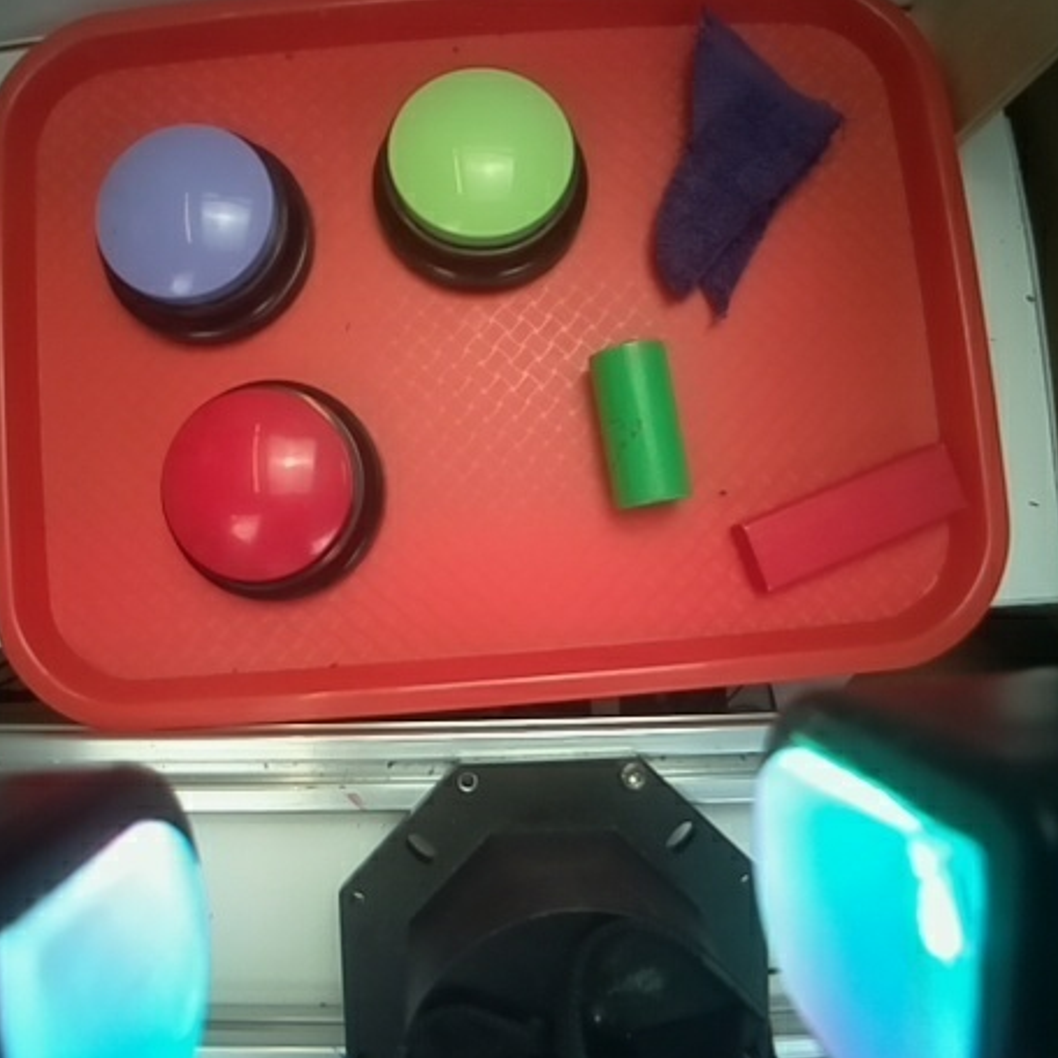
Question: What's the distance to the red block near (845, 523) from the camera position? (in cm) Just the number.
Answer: 30.3

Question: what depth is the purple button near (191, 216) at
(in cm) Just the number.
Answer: 28.0

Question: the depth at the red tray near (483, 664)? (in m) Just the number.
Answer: 0.302

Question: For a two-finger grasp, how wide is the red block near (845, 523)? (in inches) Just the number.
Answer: 1.2

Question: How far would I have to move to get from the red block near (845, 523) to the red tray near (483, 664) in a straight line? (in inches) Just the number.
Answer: 6.1

